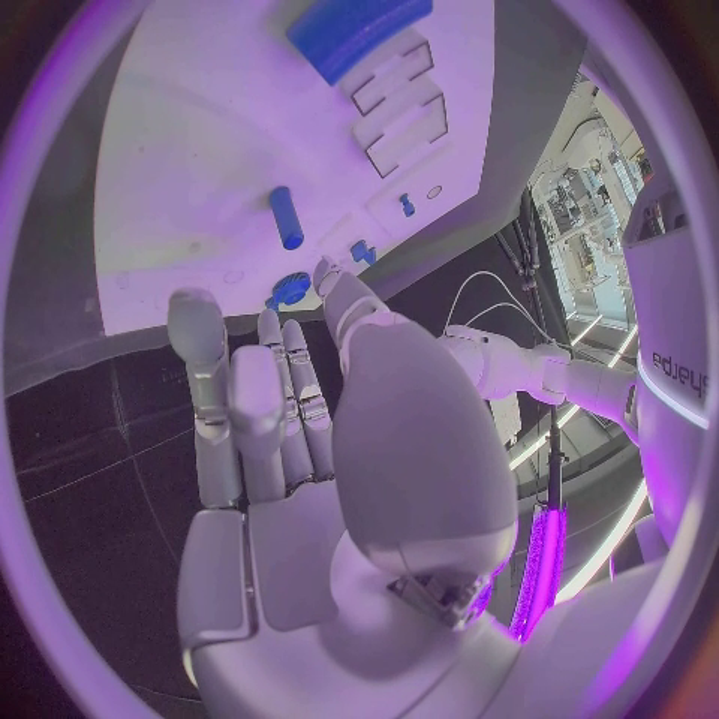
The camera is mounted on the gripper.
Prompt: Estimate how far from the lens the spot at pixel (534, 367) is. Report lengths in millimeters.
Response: 346 millimeters from the camera.

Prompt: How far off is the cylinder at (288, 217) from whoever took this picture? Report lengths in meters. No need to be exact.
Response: Maybe 0.13 meters.

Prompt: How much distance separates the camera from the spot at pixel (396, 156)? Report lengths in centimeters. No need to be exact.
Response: Estimated at 13 centimeters.

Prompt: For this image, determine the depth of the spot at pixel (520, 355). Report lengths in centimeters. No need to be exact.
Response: Approximately 34 centimeters.

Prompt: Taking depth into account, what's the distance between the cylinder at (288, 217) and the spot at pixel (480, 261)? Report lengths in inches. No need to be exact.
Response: Looks like 29 inches.

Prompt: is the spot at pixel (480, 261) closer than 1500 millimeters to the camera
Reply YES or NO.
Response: YES

